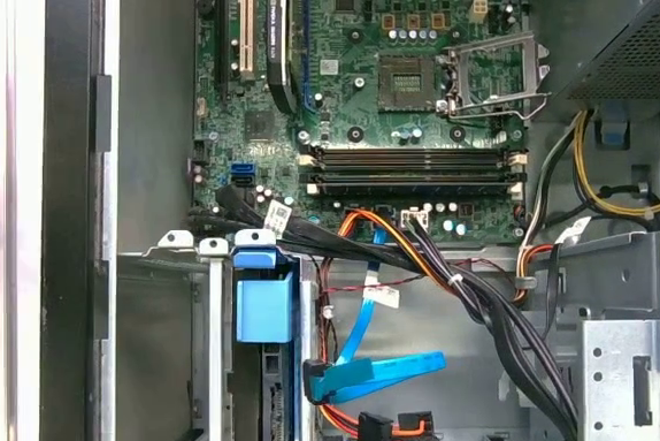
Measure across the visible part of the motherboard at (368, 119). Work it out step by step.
Actual size ≈ 24.1 cm
Edges: (196, 115), (524, 123)
Size in the image = √((524 - 196)² + (123 - 115)²) = 328 px
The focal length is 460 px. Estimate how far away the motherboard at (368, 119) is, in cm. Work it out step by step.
Depth = focal length · actual size / size in the image = 460 · 24.1 / 328 = 33.8 cm
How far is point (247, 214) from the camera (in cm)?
27.4
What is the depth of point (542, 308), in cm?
28.9
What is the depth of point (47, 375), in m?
0.18
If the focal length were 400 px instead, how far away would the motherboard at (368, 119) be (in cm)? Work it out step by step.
Depth = focal length · actual size / size in the image = 400 · 24.1 / 328 = 29.4 cm
